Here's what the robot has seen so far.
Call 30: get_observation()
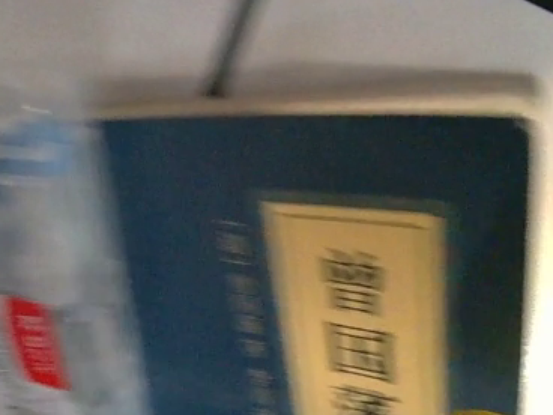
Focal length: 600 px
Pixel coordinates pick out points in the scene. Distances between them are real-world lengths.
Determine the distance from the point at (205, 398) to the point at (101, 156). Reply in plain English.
The Euclidean distance from the point at (205, 398) to the point at (101, 156) measures 2.4 inches.

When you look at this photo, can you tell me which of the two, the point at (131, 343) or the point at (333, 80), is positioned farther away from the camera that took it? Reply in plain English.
Depth comparison of the point at (131, 343) and the point at (333, 80): the farther is the point at (131, 343).

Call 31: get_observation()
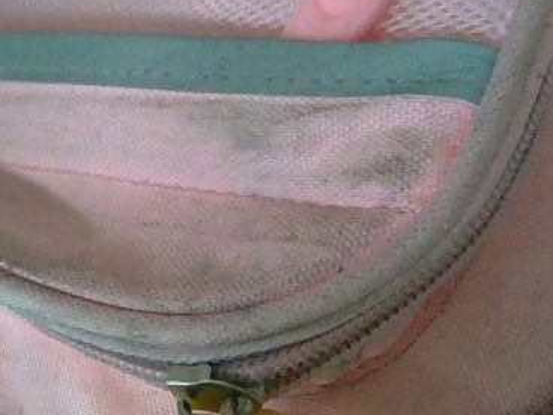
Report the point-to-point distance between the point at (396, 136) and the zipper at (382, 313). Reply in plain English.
The distance from the point at (396, 136) to the zipper at (382, 313) is 1.0 inches.

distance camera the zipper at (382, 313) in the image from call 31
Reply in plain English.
The zipper at (382, 313) in the image from call 31 is at a depth of 3.5 inches.

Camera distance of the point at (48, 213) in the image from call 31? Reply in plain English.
The range from the camera to the point at (48, 213) in the image from call 31 is 4.3 inches.

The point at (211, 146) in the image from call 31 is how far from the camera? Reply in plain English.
The distance between the lens and the point at (211, 146) in the image from call 31 is 4.1 inches.

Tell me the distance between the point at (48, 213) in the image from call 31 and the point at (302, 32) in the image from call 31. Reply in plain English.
The straight-line distance between the point at (48, 213) in the image from call 31 and the point at (302, 32) in the image from call 31 is 2.3 inches.

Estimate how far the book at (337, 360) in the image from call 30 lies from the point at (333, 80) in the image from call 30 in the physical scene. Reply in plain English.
The actual distance between the point at (333, 80) in the image from call 30 and the book at (337, 360) in the image from call 30 is close to 2.1 inches.

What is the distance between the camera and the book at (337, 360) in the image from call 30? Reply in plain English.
The estimated depth of the book at (337, 360) in the image from call 30 from the camera is 4.6 inches.

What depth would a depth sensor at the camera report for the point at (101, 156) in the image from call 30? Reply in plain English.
Measured from the camera, the point at (101, 156) in the image from call 30 is 4.6 inches away.

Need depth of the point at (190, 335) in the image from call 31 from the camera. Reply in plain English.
The point at (190, 335) in the image from call 31 sits 3.3 inches from the camera.

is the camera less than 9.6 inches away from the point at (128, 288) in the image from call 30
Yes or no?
Yes.

